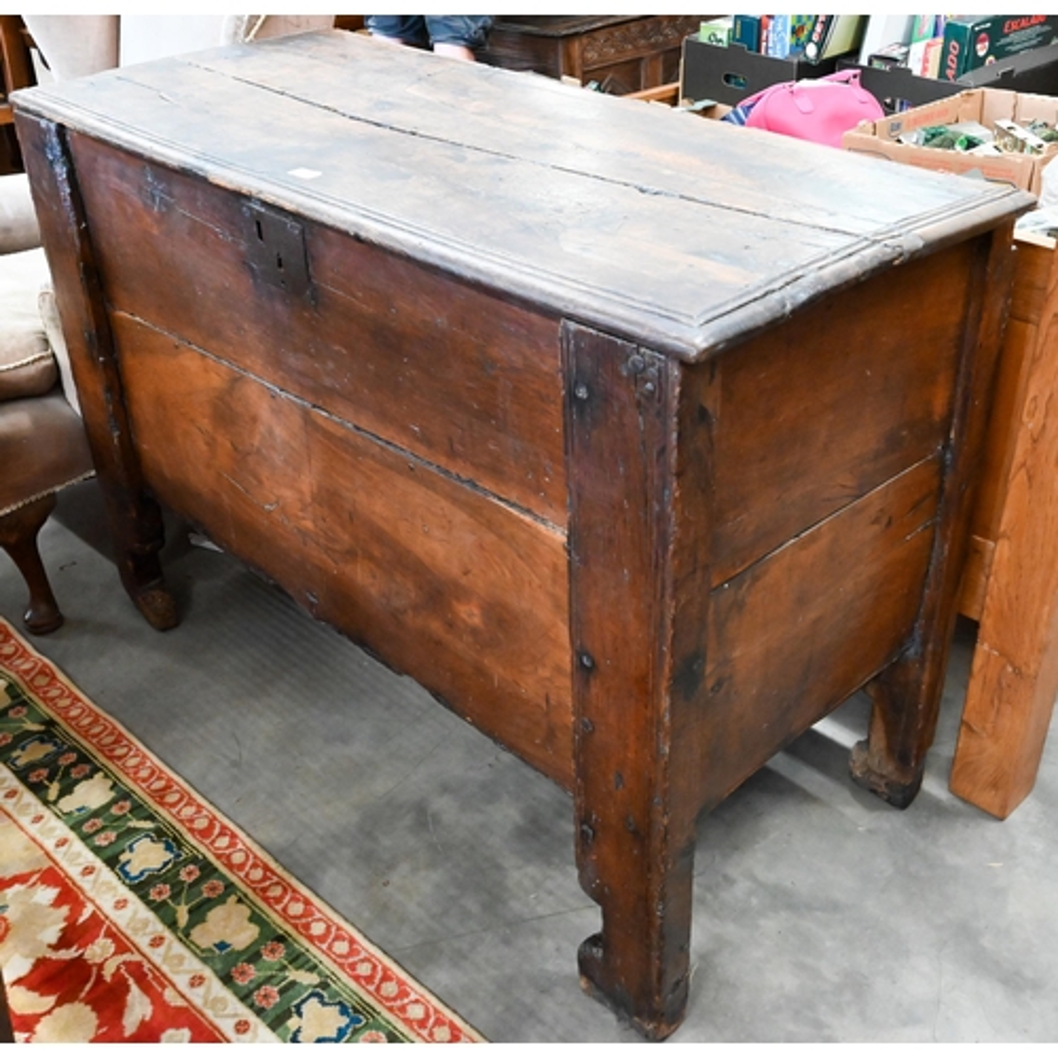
Planning a pinch grasp: is the wooden leg of chest at (629, 678) narrower than the 0.2 ft finger gap? No.
Distance of the coffer lid at (530, 183) from the lens? Measure in feet. Round it. I'd say 7 ft.
what length is the coffer lid at (530, 183)
Measure in feet. Round it. Around 4 ft, longest side.
